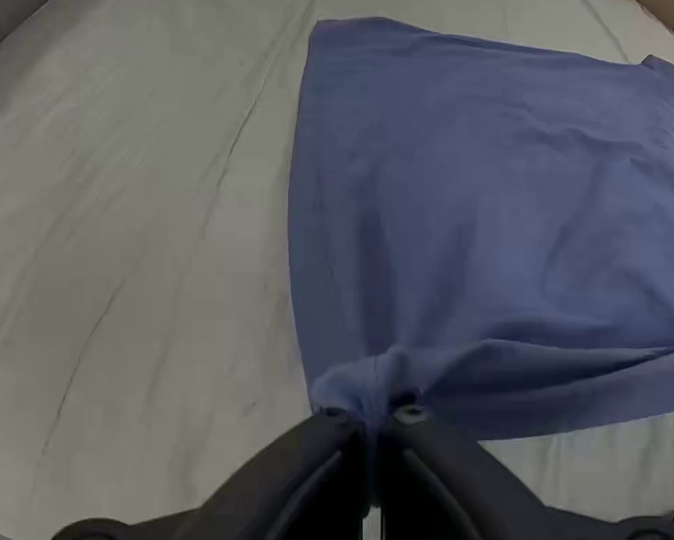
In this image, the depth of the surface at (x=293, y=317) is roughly 226 mm.
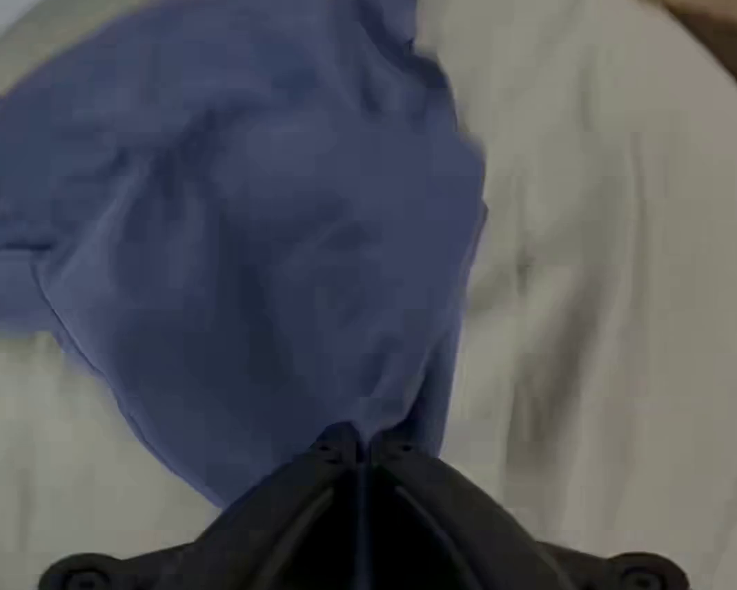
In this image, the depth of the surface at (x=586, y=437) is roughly 118 mm.
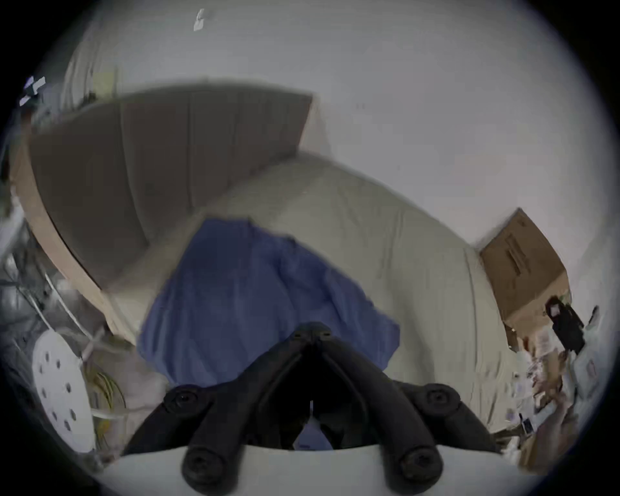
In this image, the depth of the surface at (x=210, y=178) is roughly 458 mm.
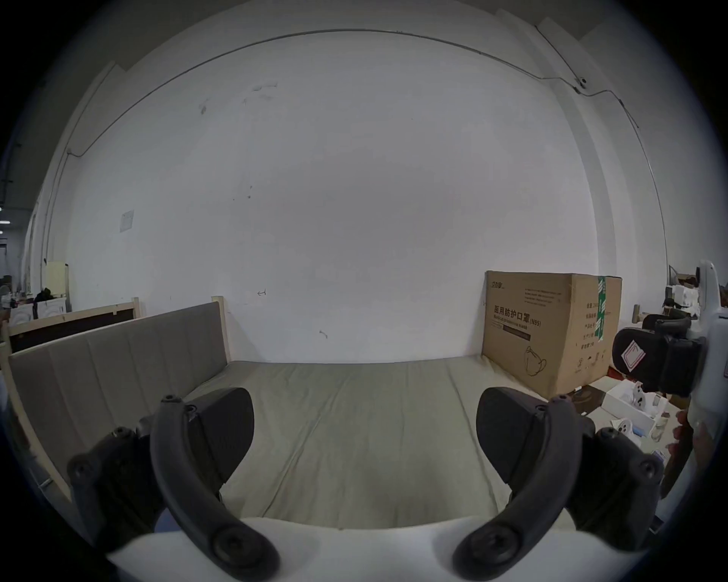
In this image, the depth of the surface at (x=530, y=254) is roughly 1122 mm.
